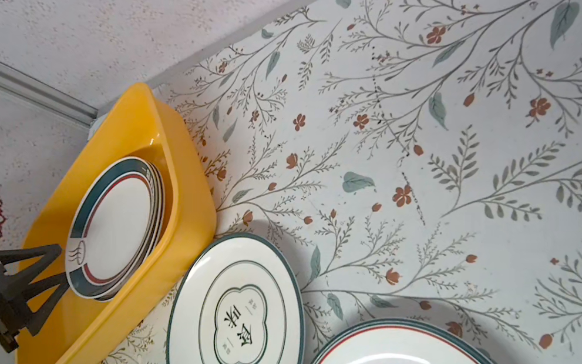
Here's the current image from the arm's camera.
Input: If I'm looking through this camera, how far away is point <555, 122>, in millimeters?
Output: 263
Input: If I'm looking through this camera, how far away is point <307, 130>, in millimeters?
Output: 401
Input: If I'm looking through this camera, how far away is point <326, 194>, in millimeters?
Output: 362
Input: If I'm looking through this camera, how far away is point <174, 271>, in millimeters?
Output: 421
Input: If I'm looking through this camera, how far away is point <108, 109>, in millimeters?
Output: 767
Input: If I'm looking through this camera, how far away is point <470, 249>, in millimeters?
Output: 272
